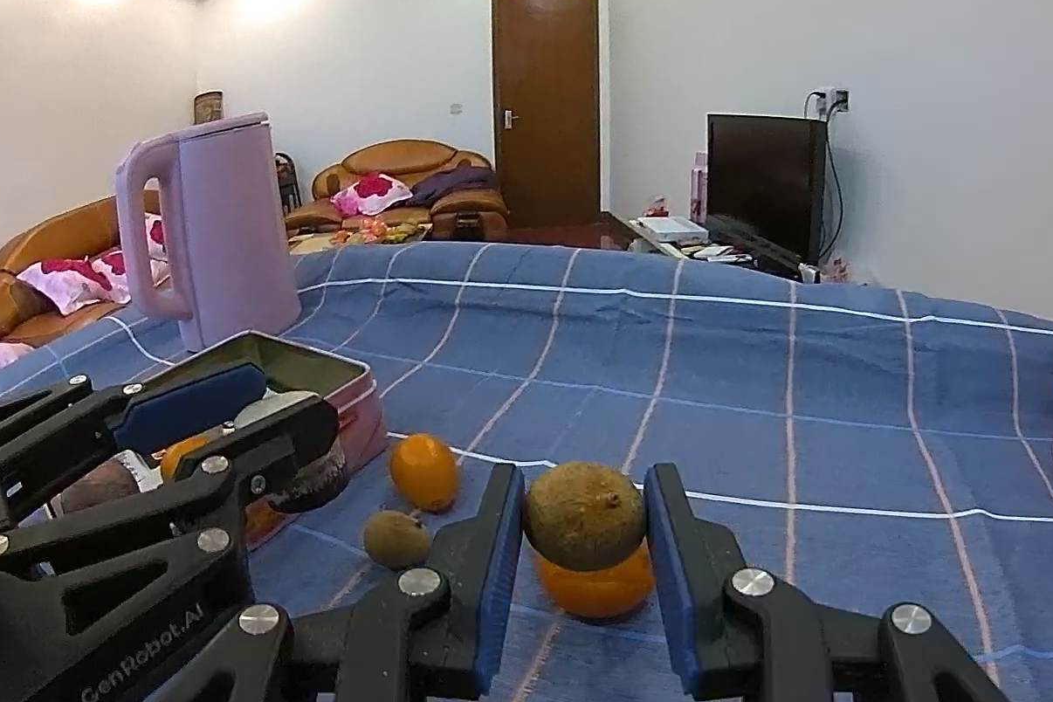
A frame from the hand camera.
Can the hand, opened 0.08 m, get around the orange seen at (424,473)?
yes
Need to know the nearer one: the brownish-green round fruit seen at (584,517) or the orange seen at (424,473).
brownish-green round fruit
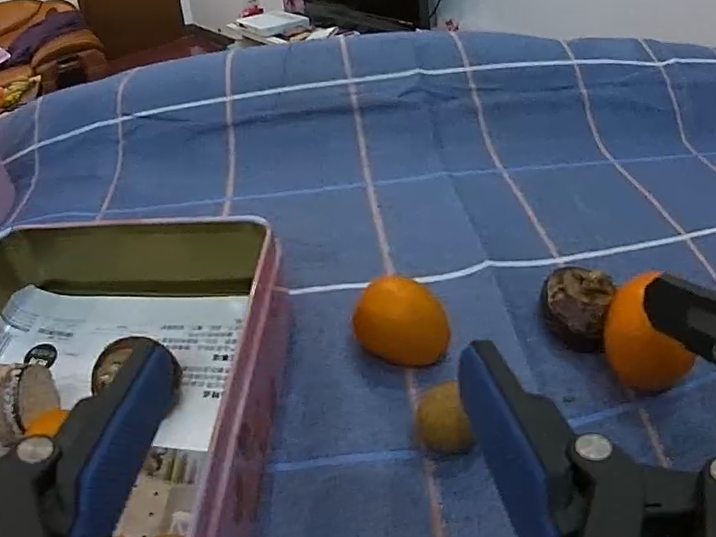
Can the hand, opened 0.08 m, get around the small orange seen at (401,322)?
yes
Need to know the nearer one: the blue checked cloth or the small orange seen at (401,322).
small orange
